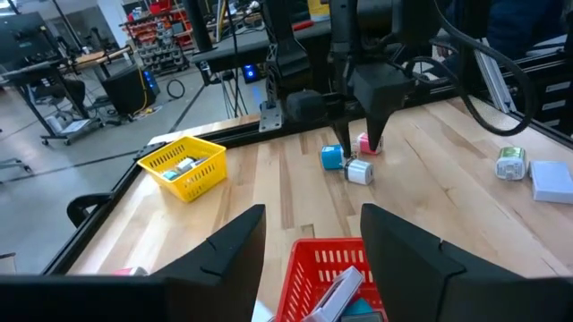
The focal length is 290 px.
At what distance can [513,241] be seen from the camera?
29.0 cm

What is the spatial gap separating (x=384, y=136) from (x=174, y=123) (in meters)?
3.355

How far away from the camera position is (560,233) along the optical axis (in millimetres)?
286

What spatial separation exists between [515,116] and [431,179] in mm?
222

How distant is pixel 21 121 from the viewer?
4377 millimetres

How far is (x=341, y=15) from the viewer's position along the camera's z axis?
12.96 inches

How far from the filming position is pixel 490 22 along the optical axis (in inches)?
20.09

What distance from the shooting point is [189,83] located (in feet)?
15.901

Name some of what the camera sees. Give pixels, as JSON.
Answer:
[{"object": "red mesh tray", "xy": [313, 259]}]

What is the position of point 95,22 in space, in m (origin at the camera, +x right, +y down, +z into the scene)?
(-2.991, -2.173, 4.422)

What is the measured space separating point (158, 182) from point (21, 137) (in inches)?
208.35

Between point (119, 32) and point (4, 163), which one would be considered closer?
point (4, 163)

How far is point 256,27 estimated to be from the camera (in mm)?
1071

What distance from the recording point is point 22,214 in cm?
247.1

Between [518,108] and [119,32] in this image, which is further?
[119,32]

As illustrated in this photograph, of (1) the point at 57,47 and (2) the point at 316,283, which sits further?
(1) the point at 57,47

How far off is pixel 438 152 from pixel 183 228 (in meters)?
0.403

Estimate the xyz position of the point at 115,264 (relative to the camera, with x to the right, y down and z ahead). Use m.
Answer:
(-0.240, 0.140, 0.398)
